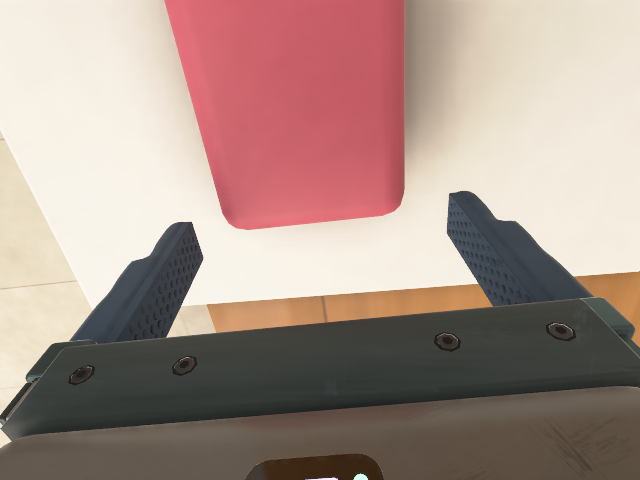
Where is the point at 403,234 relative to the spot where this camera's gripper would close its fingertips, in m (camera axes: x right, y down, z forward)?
(0.053, 0.002, 0.071)

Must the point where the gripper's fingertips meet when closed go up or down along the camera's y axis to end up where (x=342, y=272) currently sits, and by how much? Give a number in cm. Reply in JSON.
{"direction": "down", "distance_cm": 2.8}

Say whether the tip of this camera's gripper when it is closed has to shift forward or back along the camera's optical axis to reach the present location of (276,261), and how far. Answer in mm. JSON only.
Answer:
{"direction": "forward", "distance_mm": 80}

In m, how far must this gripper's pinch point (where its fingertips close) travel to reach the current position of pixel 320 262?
0.084

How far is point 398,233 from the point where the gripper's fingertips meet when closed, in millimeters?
87

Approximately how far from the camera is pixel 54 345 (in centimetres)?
9.5

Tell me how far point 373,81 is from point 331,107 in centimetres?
1.9

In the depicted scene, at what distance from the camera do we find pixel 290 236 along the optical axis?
0.235 metres

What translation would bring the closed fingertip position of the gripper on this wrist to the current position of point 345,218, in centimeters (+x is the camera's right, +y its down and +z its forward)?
(1.2, -0.5, 1.4)

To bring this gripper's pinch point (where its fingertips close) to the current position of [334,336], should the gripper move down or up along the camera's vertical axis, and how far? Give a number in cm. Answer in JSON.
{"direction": "down", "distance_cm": 2.5}

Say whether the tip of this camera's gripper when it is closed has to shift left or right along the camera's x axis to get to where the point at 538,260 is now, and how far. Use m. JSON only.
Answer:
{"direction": "right", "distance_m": 0.063}

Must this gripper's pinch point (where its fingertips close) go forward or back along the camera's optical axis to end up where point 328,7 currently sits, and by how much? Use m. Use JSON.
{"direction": "back", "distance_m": 0.033}

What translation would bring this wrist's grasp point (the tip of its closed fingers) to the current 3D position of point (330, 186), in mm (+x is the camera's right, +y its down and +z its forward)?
(4, -18, 1)

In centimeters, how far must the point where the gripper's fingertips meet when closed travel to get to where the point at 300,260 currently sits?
8.4

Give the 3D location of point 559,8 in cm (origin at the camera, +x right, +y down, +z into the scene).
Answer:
(11.3, -10.9, 17.5)

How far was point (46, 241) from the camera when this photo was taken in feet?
3.606

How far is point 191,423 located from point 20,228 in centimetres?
132.6

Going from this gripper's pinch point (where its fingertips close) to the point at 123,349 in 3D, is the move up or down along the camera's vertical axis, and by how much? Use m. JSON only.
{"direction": "down", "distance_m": 0.029}

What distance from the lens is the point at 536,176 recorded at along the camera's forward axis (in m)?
0.217

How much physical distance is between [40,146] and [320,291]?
185mm
